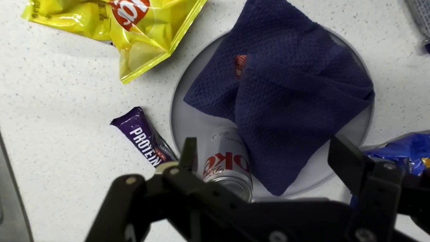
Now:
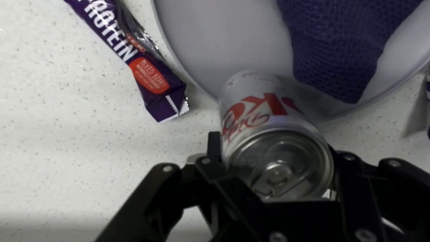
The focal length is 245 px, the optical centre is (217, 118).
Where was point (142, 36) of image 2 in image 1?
[164, 145]
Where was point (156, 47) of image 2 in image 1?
[172, 151]
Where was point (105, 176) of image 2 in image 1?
hidden
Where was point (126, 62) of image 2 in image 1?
[154, 166]
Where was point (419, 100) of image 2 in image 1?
[345, 186]
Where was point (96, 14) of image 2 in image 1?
[140, 141]
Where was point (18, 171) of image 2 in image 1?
[73, 216]
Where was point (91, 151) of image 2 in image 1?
hidden
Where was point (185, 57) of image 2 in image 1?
hidden
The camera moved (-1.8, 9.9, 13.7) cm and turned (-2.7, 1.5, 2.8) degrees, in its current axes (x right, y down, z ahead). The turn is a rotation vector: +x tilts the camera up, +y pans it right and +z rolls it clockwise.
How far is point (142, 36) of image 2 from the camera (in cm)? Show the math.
In image 1: (164, 145)
Lens distortion: small
Without the rotation = (164, 145) rotated by (2.7, -1.5, -2.8) degrees = (159, 136)
Shift in y = 136 − 36 = 100 px
Pixels from centre = 136 − 118 = 18 px
Depth = (focal length × move down − pixels from centre × move ahead) / shift = (245 × 9.9 − 18 × 13.7) / 100 = (2425.5 − 246.6) / 100 = 2178.9 / 100 = 21.8 cm
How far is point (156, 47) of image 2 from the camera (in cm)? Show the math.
In image 1: (172, 151)
Lens distortion: small
Without the rotation = (172, 151) rotated by (2.7, -1.5, -2.8) degrees = (167, 142)
Shift in y = 142 − 47 = 95 px
Pixels from centre = 142 − 118 = 24 px
Depth = (focal length × move down − pixels from centre × move ahead) / shift = (245 × 9.9 − 24 × 13.7) / 95 = (2425.5 − 328.8) / 95 = 2096.7 / 95 = 22.1 cm
